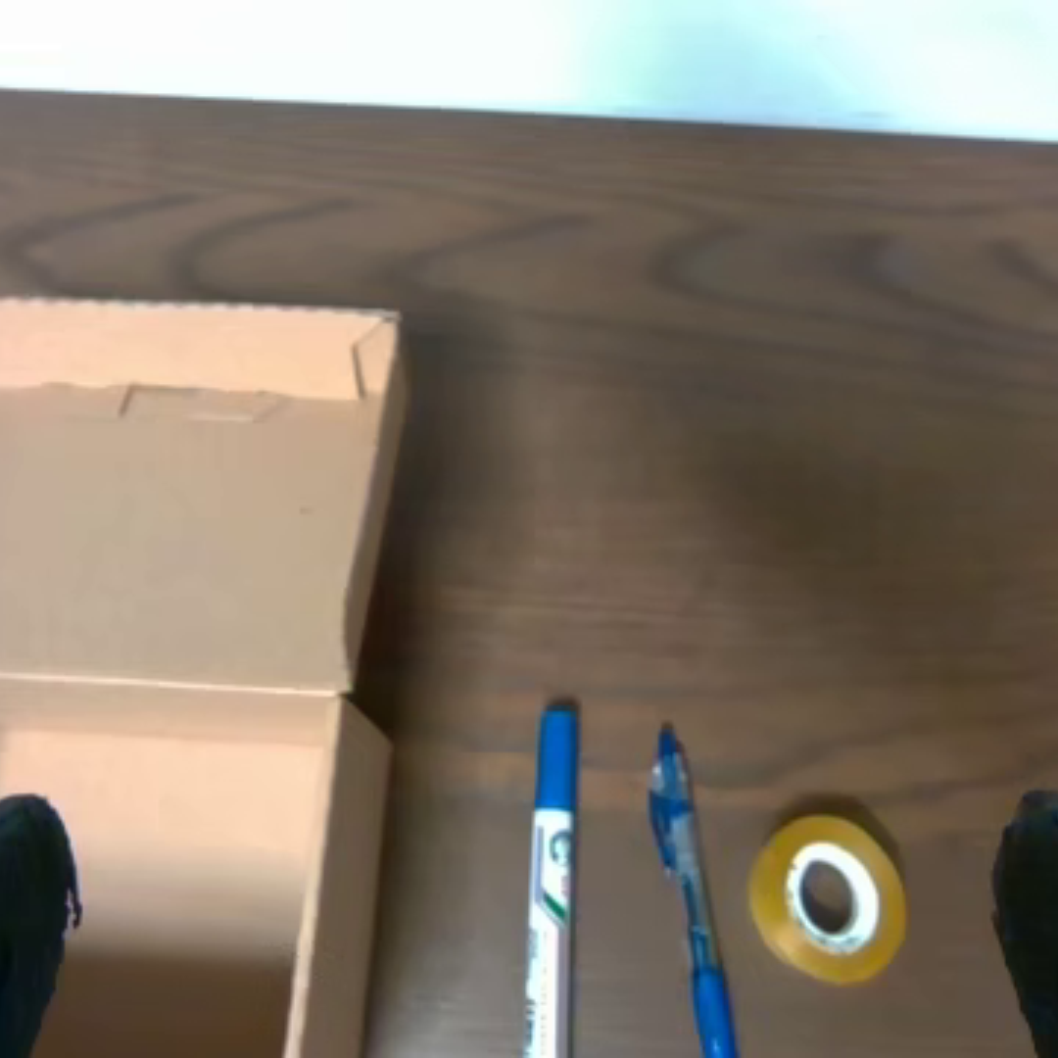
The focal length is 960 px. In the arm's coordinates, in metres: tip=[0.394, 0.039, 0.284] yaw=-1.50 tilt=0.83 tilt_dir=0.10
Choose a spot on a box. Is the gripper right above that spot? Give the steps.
Box: pixel (36, 562)
Going straight down, the gripper lands at: (554, 912)
Error right in the image ≈ -0.178 m
Error up in the image ≈ 0.111 m
Image right, in the arm's axes = (cos(yaw), sin(yaw)) = (cos(-1.50), sin(-1.50)) = (0.071, -0.997)
Image up, in the arm's axes = (-sin(yaw), cos(yaw)) = (0.997, 0.071)
Move = error right * image right + error up * image up = -0.178 * (0.071, -0.997) + 0.111 * (0.997, 0.071) = (0.098, 0.185) m
Goal = tip + move = (0.394, 0.039) + (0.098, 0.185) = (0.492, 0.224) m
Distance to move = sqrt(0.098^2 + 0.185^2) = 0.209 m
Lined up (within 0.02 m)? 0.209 >= 0.02, so no
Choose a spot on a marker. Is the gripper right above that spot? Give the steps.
Marker: pixel (556, 762)
Going straight down, the gripper lands at: (554, 912)
Error right in the image ≈ 0.002 m
Error up in the image ≈ 0.055 m
Image right, in the arm's axes = (cos(yaw), sin(yaw)) = (cos(-1.50), sin(-1.50)) = (0.071, -0.997)
Image up, in the arm's axes = (-sin(yaw), cos(yaw)) = (0.997, 0.071)
Move = error right * image right + error up * image up = 0.002 * (0.071, -0.997) + 0.055 * (0.997, 0.071) = (0.055, 0.002) m
Goal = tip + move = (0.394, 0.039) + (0.055, 0.002) = (0.449, 0.041) m
Distance to move = sqrt(0.055^2 + 0.002^2) = 0.055 m
Lined up (within 0.02 m)? 0.055 >= 0.02, so no
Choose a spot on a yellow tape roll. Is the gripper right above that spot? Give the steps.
Yellow tape roll: pixel (844, 953)
Going straight down, the gripper lands at: (554, 912)
Error right in the image ≈ 0.105 m
Error up in the image ≈ -0.014 m
Image right, in the arm's axes = (cos(yaw), sin(yaw)) = (cos(-1.50), sin(-1.50)) = (0.071, -0.997)
Image up, in the arm's axes = (-sin(yaw), cos(yaw)) = (0.997, 0.071)
Move = error right * image right + error up * image up = 0.105 * (0.071, -0.997) + (-0.014) * (0.997, 0.071) = (-0.007, -0.106) m
Goal = tip + move = (0.394, 0.039) + (-0.007, -0.106) = (0.387, -0.067) m
Distance to move = sqrt((-0.007)^2 + (-0.106)^2) = 0.106 m
Lined up (within 0.02 m)? 0.106 >= 0.02, so no
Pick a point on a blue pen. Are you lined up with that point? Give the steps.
Blue pen: pixel (674, 824)
Going straight down, the gripper lands at: (554, 912)
Error right in the image ≈ 0.047 m
Error up in the image ≈ 0.032 m
Image right, in the arm's axes = (cos(yaw), sin(yaw)) = (cos(-1.50), sin(-1.50)) = (0.071, -0.997)
Image up, in the arm's axes = (-sin(yaw), cos(yaw)) = (0.997, 0.071)
Move = error right * image right + error up * image up = 0.047 * (0.071, -0.997) + 0.032 * (0.997, 0.071) = (0.035, -0.045) m
Goal = tip + move = (0.394, 0.039) + (0.035, -0.045) = (0.429, -0.006) m
Distance to move = sqrt(0.035^2 + (-0.045)^2) = 0.057 m
Lined up (within 0.02 m)? 0.057 >= 0.02, so no
